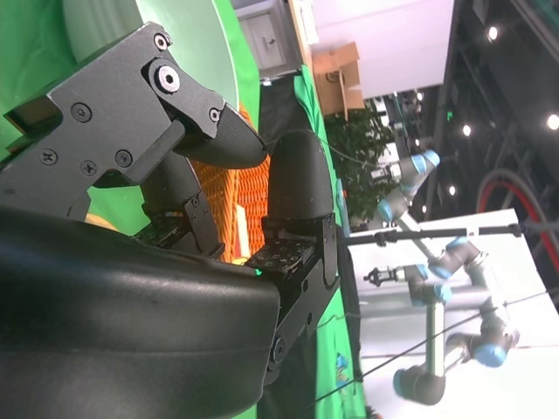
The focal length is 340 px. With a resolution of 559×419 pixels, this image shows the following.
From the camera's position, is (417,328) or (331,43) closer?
(417,328)

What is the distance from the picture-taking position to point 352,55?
2.538 metres

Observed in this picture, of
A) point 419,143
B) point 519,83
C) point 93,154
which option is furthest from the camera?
point 419,143

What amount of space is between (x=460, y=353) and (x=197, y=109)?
1.823 m

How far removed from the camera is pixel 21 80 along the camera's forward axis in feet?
0.770

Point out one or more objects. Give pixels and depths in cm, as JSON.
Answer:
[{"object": "basket", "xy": [244, 196], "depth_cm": 54.8}]

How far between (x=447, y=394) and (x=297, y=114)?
5.363 feet

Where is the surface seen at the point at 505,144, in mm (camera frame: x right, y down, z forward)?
(3340, -966, 5074)

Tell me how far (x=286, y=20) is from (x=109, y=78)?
2.434 meters

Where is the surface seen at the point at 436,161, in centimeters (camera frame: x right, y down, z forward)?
(62.6, -19.5, 138.9)

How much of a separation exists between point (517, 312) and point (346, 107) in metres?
1.786

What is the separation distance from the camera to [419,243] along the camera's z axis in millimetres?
1776

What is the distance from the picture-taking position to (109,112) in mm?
94

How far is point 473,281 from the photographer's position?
1708 millimetres

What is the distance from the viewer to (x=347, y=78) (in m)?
2.701

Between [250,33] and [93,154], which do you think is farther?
[250,33]

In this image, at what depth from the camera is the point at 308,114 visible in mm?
1296

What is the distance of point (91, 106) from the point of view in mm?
90
